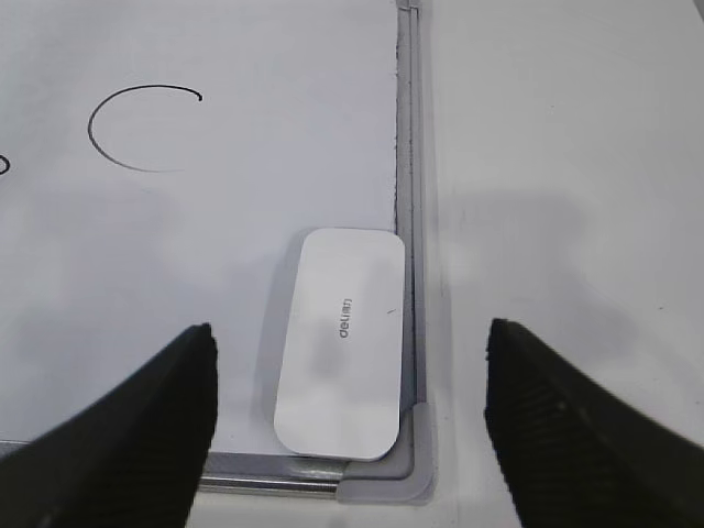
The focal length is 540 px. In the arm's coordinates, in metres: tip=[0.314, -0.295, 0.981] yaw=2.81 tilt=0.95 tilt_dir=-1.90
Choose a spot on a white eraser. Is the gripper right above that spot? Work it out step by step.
White eraser: at (342, 341)
Where the gripper would land: (344, 462)
Gap right in the picture ≈ -0.001 m
Gap up in the picture ≈ 0.058 m
Picture right, in the arm's axes = (cos(yaw), sin(yaw)) = (cos(2.81), sin(2.81)) = (-0.946, 0.326)
Picture up, in the arm's axes = (-sin(yaw), cos(yaw)) = (-0.326, -0.946)
Move = gap right · picture right + gap up · picture up = -0.001 · (-0.946, 0.326) + 0.058 · (-0.326, -0.946) = (-0.018, -0.055) m
Goal = tip + move = (0.314, -0.295) + (-0.018, -0.055) = (0.296, -0.350) m
Length of the move = √((-0.018)² + (-0.055)²) = 0.058 m
Lined up (within 0.02 m)? 0.058 ≥ 0.02, so no
